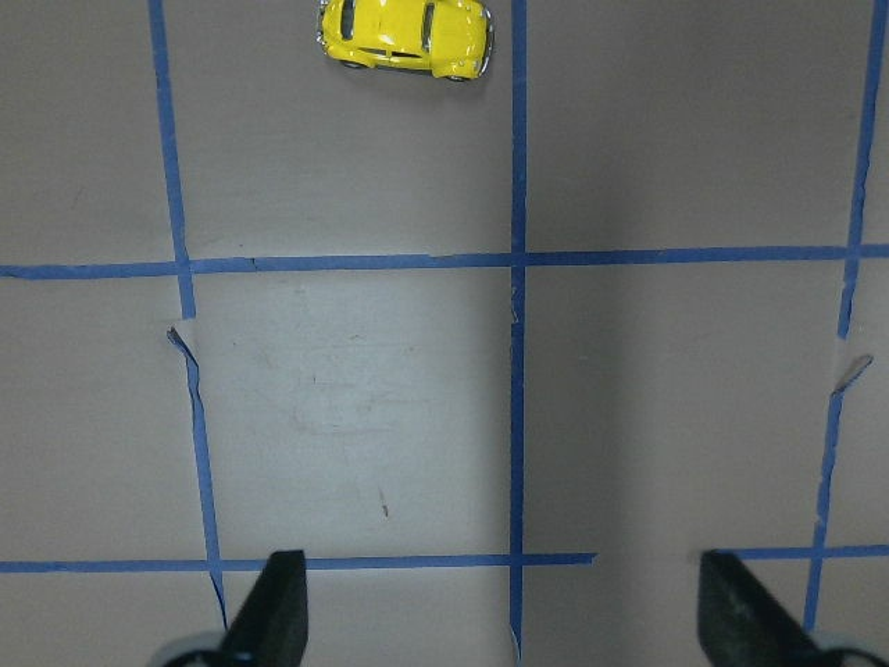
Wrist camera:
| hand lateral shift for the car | Left: 18 millimetres. |
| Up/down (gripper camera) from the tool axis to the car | Up. |
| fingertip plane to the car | 276 millimetres. |
